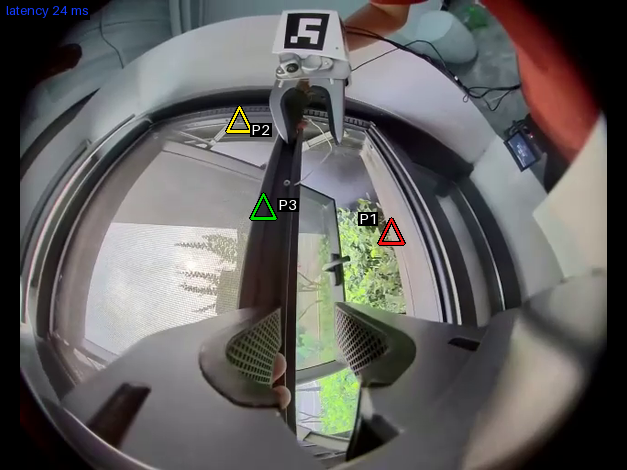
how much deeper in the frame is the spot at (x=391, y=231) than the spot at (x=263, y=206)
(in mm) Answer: 182
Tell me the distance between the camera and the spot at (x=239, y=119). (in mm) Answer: 316
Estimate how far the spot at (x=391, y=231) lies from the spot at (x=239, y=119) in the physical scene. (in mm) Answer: 528
